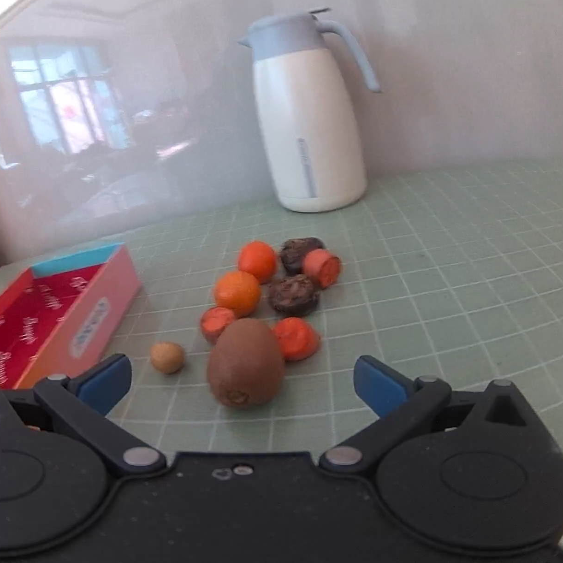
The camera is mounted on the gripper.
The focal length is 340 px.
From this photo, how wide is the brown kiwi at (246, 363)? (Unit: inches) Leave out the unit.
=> 2
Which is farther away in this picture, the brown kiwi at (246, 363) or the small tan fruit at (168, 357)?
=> small tan fruit
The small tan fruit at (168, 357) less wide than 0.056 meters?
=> yes
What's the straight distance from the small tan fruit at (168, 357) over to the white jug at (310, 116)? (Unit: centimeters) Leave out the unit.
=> 32
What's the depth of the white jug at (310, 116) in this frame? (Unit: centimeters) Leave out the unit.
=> 38
